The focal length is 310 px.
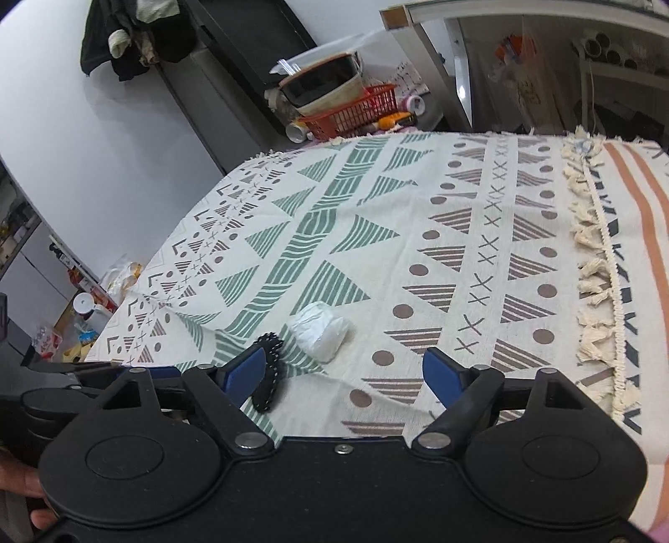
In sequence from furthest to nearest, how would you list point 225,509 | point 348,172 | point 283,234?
point 348,172 → point 283,234 → point 225,509

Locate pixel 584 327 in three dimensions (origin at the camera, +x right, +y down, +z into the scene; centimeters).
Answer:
(18.5, 4.0, 18.5)

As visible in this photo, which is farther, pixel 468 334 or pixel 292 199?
pixel 292 199

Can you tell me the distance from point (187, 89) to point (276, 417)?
1.61 m

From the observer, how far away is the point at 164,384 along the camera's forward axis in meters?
0.08

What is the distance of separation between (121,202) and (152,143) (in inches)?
13.50

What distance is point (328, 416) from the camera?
22.3 cm

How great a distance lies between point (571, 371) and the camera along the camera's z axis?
17.0cm

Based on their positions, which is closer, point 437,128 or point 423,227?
point 423,227

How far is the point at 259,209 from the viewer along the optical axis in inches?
19.75

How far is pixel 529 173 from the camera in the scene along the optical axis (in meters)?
0.31

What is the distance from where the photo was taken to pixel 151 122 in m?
1.22

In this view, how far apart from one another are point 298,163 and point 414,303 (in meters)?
0.40

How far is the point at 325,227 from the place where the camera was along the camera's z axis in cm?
38.9

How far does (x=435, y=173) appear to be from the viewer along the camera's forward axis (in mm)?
371

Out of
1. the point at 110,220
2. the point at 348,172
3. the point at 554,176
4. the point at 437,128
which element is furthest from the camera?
the point at 110,220

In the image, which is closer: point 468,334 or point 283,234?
point 468,334

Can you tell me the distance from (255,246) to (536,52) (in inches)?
27.87

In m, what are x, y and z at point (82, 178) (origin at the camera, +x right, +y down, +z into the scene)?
(-1.175, -0.441, 0.989)

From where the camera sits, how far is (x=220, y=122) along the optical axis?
133.1 cm

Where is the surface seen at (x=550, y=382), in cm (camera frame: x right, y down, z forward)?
(6.2, 3.2, 7.4)

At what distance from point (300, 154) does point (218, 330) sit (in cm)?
39.0

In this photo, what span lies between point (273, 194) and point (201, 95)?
1173mm
